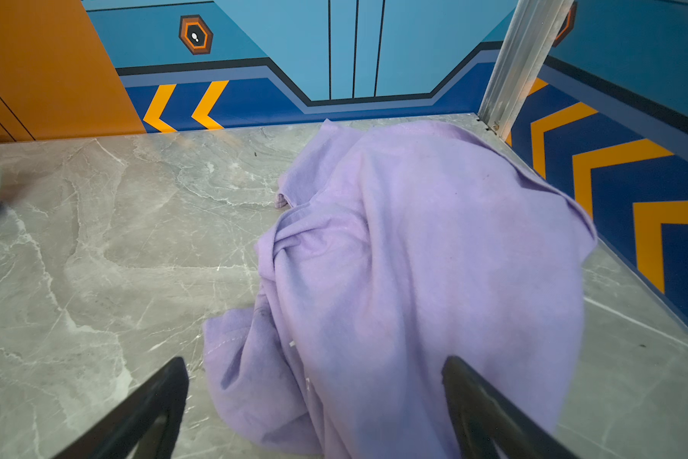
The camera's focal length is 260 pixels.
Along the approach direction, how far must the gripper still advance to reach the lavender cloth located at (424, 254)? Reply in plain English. The forward distance from the fingertips along the gripper's pointing direction to the lavender cloth located at (424, 254) is 8.0 cm.
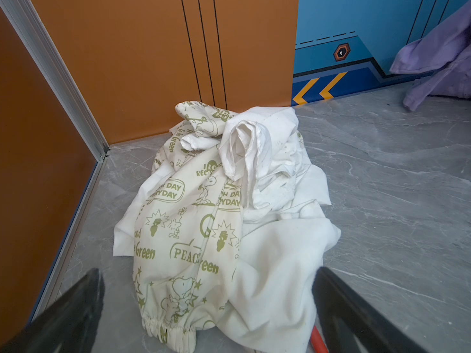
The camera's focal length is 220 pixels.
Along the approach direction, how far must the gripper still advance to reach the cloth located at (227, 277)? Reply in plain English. The forward distance from the fingertips along the gripper's pointing direction to the cloth located at (227, 277) is 11.2 cm.
